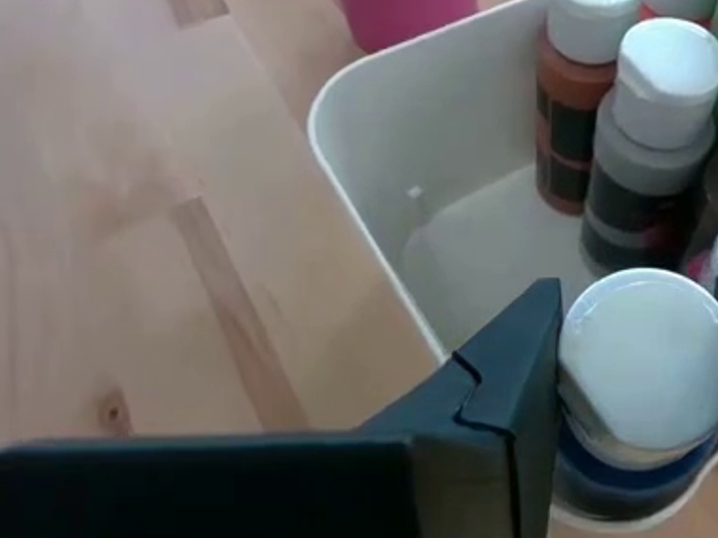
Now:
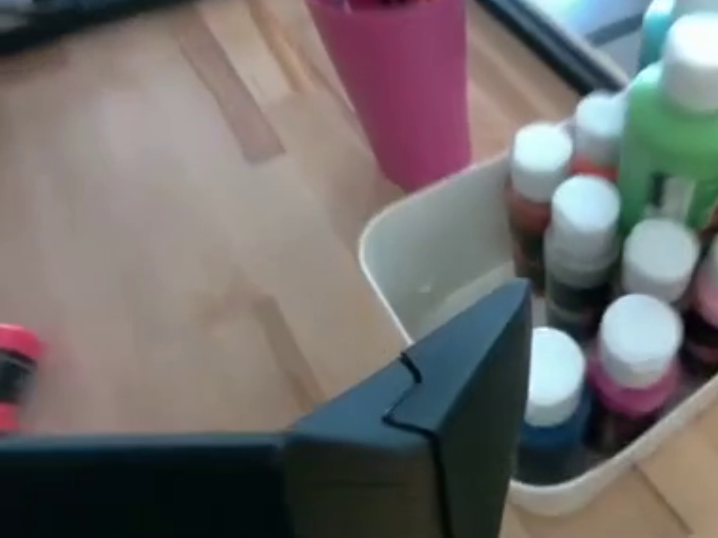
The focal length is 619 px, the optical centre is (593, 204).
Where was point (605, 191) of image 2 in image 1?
[703, 41]
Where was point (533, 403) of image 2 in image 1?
[605, 381]
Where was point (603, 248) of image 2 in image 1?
[695, 131]
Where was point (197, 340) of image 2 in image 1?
[91, 254]
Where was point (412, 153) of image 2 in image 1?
[397, 11]
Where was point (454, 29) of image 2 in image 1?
out of view
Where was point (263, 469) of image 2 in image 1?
on the gripper
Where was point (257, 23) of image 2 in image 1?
out of view
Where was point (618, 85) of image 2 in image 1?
out of view
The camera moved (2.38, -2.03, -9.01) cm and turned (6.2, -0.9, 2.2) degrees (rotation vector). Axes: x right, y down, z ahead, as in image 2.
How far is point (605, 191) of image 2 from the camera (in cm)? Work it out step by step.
In image 1: (703, 41)
Lens distortion: small
Without the rotation = (703, 41) rotated by (-6.2, 0.9, -2.2) degrees = (706, 106)
Parallax in x = 706 - 605 = 101 px
Pixels from centre = 706 - 593 = 113 px
Depth = (focal length × move right - pixels from centre × move ahead) / parallax = (619 × 2.38 - 113 × (-9.01)) / 101 = (1473.22 - (-1018.13)) / 101 = 2491.35 / 101 = 24.7 cm
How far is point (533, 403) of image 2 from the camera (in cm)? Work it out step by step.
In image 1: (605, 381)
Lens distortion: small
Without the rotation = (605, 381) rotated by (-6.2, 0.9, -2.2) degrees = (624, 455)
Parallax in x = 624 - 533 = 91 px
Pixels from centre = 624 - 593 = 31 px
Depth = (focal length × move right - pixels from centre × move ahead) / parallax = (619 × 2.38 - 31 × (-9.01)) / 91 = (1473.22 - (-279.31)) / 91 = 1752.53 / 91 = 19.3 cm
